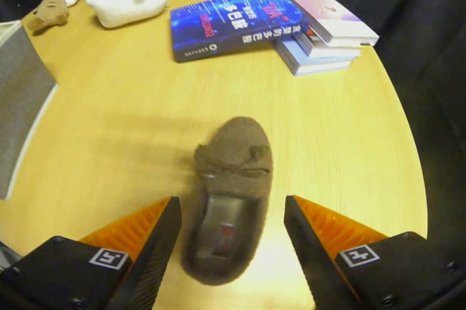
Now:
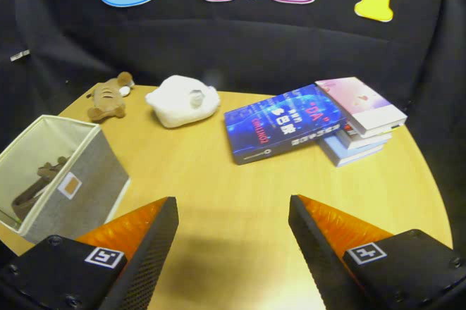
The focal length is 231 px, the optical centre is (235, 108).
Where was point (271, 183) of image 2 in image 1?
[215, 85]
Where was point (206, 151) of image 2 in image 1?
[144, 50]
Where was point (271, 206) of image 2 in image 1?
[212, 114]
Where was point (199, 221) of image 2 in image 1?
[124, 130]
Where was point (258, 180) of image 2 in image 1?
[200, 80]
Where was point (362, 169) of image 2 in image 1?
[324, 85]
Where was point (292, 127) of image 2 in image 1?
[245, 23]
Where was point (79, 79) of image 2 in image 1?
[30, 1]
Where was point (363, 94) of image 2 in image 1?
[331, 6]
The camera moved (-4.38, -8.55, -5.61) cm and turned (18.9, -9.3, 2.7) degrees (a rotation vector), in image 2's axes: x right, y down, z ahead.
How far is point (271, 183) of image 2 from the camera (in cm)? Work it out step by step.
Same point in image 1: (215, 85)
Lens distortion: too large to triangulate
Depth by eye ≈ 44.2 cm
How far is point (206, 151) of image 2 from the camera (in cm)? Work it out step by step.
Same point in image 1: (144, 50)
Lens distortion: too large to triangulate
Depth by eye ≈ 52.8 cm
